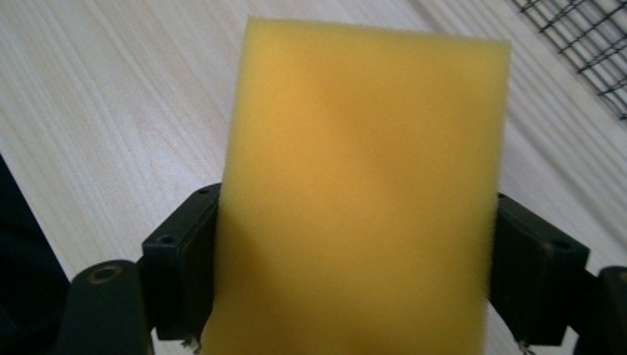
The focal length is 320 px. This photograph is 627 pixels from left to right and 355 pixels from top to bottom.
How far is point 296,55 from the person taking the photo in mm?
78

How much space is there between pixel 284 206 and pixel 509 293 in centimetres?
5.7

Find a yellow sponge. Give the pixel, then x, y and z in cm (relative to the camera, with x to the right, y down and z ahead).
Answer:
(363, 193), at (1.2, 0.4, 7.7)

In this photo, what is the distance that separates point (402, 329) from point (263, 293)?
0.035m

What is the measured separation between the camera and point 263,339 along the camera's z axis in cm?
8.0

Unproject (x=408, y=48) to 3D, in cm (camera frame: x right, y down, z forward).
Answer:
(2.3, -3.1, 7.7)

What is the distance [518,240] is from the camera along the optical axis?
0.072m

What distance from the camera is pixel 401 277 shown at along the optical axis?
77 millimetres

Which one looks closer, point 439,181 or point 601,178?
point 439,181

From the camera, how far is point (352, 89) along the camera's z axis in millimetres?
77

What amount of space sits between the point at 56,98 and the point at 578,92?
26.2 cm

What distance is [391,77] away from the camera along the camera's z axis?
7.7 centimetres

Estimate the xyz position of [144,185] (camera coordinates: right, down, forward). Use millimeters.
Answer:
(-85, 4, 160)

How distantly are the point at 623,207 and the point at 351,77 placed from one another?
14.6 centimetres

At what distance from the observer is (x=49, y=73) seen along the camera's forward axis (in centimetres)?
17.4

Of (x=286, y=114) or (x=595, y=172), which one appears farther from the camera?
(x=595, y=172)

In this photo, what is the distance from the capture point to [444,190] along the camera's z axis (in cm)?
7.7
